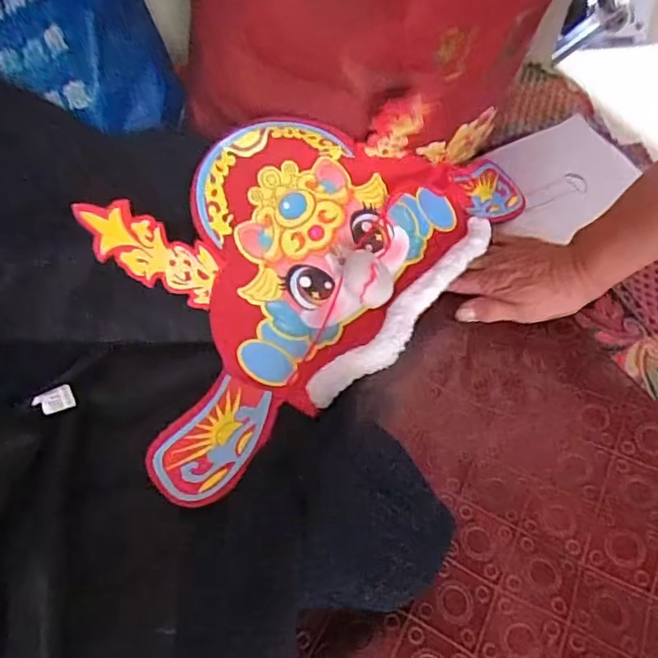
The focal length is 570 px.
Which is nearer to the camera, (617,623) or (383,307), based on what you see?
(617,623)

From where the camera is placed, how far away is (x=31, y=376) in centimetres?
39.6

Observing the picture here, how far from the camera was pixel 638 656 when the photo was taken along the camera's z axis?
329mm

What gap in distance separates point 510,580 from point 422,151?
34.5 centimetres

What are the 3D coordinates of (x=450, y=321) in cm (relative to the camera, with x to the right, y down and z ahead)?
(10.7, -0.6, 50.3)

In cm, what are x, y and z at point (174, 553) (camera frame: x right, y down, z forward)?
(-8.6, 12.5, 31.9)

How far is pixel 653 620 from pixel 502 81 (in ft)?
1.33

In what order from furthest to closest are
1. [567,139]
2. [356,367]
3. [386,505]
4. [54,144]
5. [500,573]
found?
[567,139], [54,144], [356,367], [500,573], [386,505]

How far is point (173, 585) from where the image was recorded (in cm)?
30.5

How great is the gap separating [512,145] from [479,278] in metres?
0.25

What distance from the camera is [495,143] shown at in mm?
674

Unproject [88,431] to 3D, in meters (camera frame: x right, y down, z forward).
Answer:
(-0.166, 0.070, 0.393)

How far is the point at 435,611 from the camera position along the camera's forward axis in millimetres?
336

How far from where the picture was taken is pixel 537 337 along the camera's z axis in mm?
491

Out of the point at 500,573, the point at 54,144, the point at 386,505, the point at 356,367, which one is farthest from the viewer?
the point at 54,144

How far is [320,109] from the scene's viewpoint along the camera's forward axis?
1.459 feet

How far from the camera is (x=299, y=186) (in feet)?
1.57

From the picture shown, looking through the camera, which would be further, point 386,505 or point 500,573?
point 500,573

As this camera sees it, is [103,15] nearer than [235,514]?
No

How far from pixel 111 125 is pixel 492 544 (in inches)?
18.04

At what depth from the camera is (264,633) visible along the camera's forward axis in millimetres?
293

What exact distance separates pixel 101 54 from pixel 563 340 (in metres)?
0.47

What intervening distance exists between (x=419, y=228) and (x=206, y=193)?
18.8cm
